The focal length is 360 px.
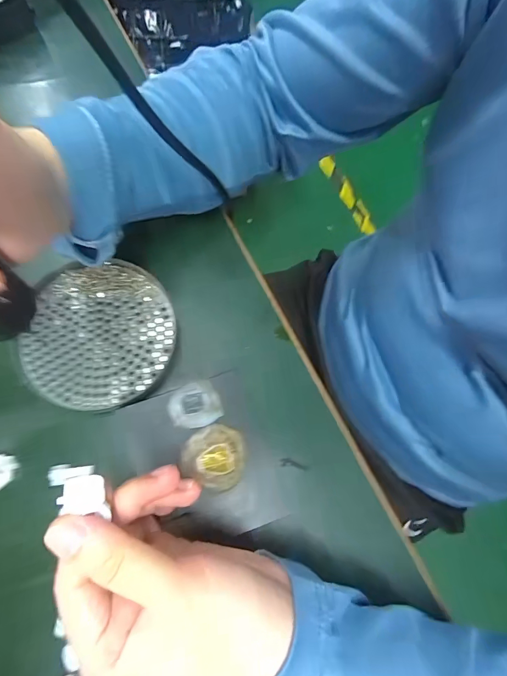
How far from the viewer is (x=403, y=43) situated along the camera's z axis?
0.232 metres

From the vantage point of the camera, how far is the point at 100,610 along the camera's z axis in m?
0.138

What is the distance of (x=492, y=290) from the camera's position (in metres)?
0.262

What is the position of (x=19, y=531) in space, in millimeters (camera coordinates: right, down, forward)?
(-158, 131, 219)

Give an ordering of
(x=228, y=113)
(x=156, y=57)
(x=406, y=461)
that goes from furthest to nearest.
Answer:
(x=156, y=57) → (x=406, y=461) → (x=228, y=113)

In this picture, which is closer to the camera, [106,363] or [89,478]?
[89,478]

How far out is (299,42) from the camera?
0.853 ft

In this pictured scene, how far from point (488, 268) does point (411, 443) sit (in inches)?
7.47

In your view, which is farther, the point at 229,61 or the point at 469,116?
the point at 229,61

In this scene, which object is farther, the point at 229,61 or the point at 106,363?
the point at 229,61

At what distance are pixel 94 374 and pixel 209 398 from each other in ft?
0.286

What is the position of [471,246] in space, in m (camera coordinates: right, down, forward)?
(0.148, -0.061, 0.268)

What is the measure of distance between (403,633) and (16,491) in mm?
250

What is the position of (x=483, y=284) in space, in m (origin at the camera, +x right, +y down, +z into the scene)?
(0.157, -0.035, 0.268)

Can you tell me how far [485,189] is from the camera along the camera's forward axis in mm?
244

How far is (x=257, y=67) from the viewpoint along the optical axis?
0.285 meters

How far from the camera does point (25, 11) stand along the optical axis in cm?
34.8

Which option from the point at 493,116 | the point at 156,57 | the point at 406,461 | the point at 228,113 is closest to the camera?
the point at 493,116

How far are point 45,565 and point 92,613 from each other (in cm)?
11.0

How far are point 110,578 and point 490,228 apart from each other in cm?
28.9

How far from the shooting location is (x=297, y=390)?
0.306 m

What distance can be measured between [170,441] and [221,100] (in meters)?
0.245

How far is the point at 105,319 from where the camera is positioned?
26.6 centimetres
